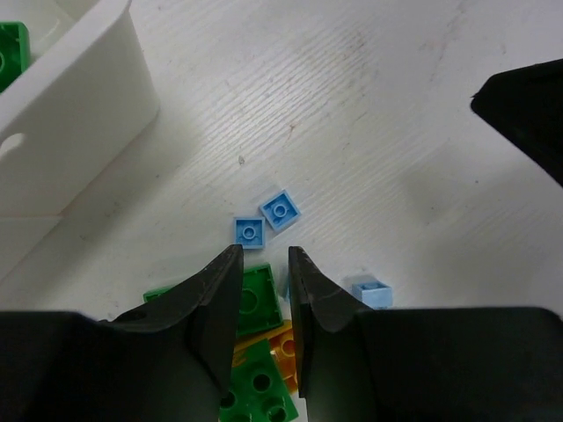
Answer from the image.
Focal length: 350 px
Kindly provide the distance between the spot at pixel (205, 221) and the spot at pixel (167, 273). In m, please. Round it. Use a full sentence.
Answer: The actual distance between the spot at pixel (205, 221) and the spot at pixel (167, 273) is close to 0.03 meters.
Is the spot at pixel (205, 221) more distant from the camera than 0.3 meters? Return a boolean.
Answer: false
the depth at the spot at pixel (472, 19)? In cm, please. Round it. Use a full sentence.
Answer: Along the camera's viewing axis, the spot at pixel (472, 19) is 20 centimeters out.
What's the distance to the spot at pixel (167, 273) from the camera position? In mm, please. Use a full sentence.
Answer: The estimated depth of the spot at pixel (167, 273) from the camera is 180 millimeters.
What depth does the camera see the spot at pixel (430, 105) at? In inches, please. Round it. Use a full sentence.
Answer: The camera is separated from the spot at pixel (430, 105) by 8 inches.
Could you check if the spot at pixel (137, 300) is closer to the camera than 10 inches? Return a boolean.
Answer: true
